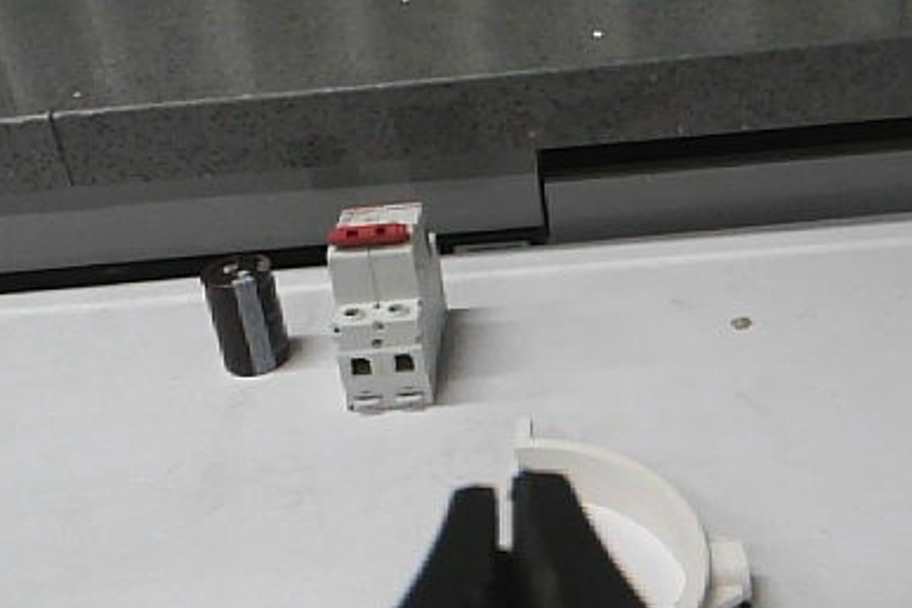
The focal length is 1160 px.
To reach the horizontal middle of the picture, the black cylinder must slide right.
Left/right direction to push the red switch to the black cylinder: left.
